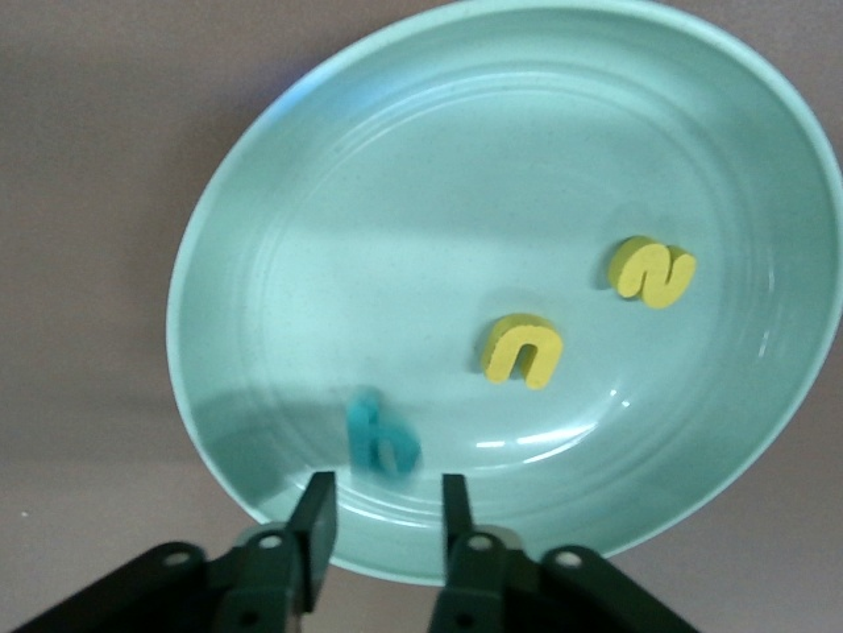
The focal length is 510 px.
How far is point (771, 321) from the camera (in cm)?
16.2
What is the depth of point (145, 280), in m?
0.15
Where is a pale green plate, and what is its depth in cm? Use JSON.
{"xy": [452, 178], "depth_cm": 14.3}
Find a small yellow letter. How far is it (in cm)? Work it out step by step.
Location: (516, 330)
Endpoints: (487, 340), (556, 363)
Size in pixels = √((556 − 487)² + (363 − 340)²) = 73 px
Actual size ≈ 2.4 cm
Depth = focal length × actual size ÷ size in pixels = 510 × 2.4 ÷ 73 = 16.8 cm
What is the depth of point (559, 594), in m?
0.10
